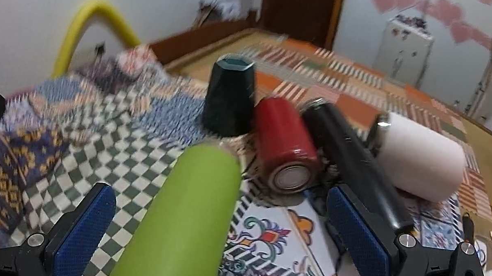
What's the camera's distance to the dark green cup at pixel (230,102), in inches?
12.1 inches
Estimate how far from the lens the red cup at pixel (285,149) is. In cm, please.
22.3 centimetres
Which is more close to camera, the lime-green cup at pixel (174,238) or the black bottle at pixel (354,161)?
the lime-green cup
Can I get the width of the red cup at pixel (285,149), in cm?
5.6 centimetres
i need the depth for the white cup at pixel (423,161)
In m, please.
0.208 metres
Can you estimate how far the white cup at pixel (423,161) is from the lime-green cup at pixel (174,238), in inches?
10.4 inches
